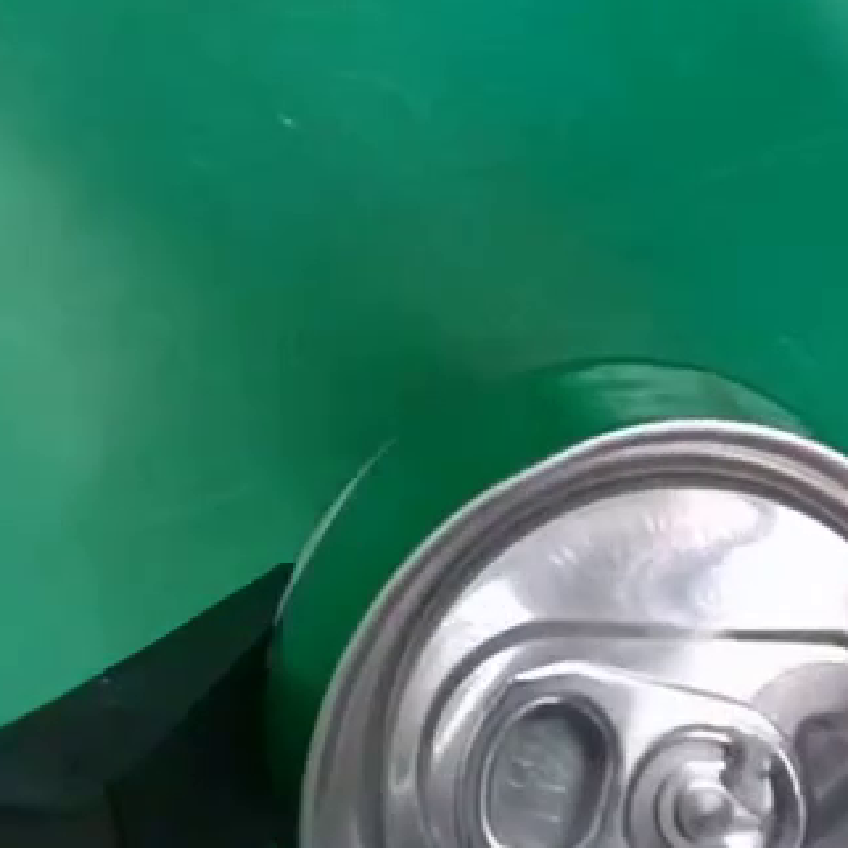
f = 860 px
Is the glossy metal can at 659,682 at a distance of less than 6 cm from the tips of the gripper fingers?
Yes
